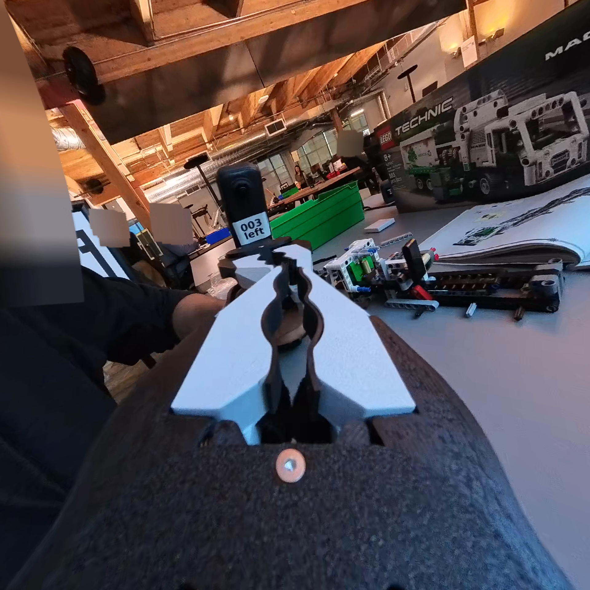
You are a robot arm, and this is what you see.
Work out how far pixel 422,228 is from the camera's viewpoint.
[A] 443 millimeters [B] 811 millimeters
A
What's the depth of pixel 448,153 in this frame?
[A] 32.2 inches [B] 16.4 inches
B
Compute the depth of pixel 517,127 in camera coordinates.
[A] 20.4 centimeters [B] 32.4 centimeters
B
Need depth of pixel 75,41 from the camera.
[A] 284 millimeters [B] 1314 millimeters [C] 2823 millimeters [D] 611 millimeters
C
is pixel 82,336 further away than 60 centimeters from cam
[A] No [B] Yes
A
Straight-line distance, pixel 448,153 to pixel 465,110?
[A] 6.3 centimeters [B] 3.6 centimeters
A
